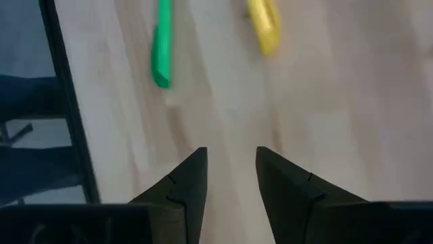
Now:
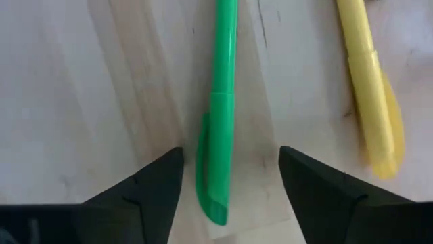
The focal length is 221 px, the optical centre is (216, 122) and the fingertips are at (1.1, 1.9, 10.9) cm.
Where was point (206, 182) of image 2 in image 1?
[156, 63]
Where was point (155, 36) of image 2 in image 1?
out of view
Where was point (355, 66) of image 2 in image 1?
out of view
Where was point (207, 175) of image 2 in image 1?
[156, 58]
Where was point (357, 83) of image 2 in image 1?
out of view
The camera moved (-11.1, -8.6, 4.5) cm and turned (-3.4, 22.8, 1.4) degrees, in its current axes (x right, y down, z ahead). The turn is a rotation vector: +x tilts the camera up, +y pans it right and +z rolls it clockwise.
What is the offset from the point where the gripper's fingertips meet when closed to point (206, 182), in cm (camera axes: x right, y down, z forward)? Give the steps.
In image 1: (156, 63)
Lens distortion: small
Without the rotation = (156, 63) rotated by (3.4, -22.8, -1.4) degrees = (38, 36)
Shift in x = 38 - 206 = -168 px
Pixels from centre = 38 - 216 = -178 px
Depth = (focal length · move right - pixels from centre · move ahead) / shift = (221 · (-11.1) - (-178) · 4.5) / (-168) = (-2453.1 - (-801)) / (-168) = -1652.1 / (-168) = 9.8 cm
Right of the camera = (x - centre x) · depth / focal length = (206 - 216) · 9.8 / 221 = -0.4 cm
Down from the camera = (y - centre y) · depth / focal length = (182 - 122) · 9.8 / 221 = 2.7 cm
Offset = (right, down, depth) - fingertips = (-0.4, 2.7, 9.8) - (1.1, 1.9, 10.9) = (-1.5, 0.8, -1.1) cm
Is that point where the fingertips would close? yes
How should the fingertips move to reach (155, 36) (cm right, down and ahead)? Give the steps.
In image 1: out of view, so can't triangulate
Estimated depth ≈ 10.2 cm
Right of the camera = (x - centre x) · depth / focal length = (155 - 216) · 10.2 / 221 = -2.8 cm
Down from the camera = (y - centre y) · depth / focal length = (36 - 122) · 10.2 / 221 = -4.0 cm
Offset = (right, down, depth) - fingertips = (-2.8, -4.0, 10.2) - (1.1, 1.9, 10.9) = (-3.9, -5.9, -0.7) cm
Is that point where the fingertips would close? no
